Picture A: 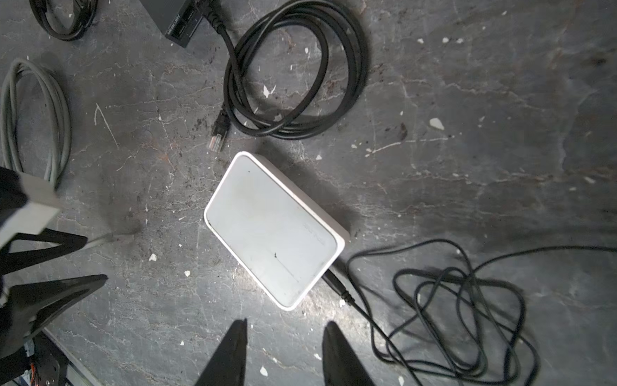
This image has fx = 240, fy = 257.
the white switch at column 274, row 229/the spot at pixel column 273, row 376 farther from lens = The spot at pixel column 273, row 376
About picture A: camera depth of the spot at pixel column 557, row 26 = 13.9 centimetres
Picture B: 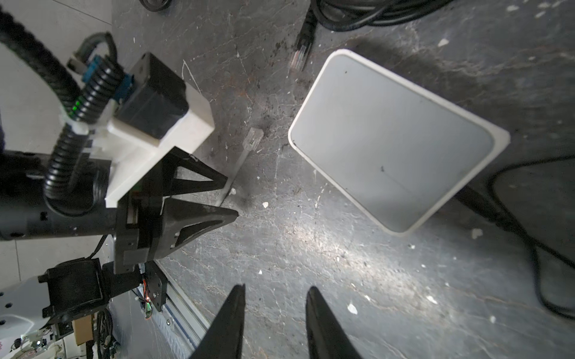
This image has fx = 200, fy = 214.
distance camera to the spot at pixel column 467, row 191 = 10.2 centimetres
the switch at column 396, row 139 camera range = 11.4 centimetres
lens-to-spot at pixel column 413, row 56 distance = 12.4 centimetres
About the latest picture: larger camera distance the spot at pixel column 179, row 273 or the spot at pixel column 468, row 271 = The spot at pixel column 179, row 273
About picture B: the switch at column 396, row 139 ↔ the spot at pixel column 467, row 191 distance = 4.2 centimetres
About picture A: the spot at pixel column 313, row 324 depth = 18.6 centimetres
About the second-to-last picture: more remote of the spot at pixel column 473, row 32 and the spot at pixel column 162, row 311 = The spot at pixel column 162, row 311
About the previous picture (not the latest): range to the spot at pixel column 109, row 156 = 26.4 centimetres
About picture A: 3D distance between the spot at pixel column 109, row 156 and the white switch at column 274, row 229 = 24.5 centimetres
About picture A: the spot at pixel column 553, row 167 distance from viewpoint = 14.0 centimetres
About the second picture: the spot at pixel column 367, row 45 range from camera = 13.9 centimetres
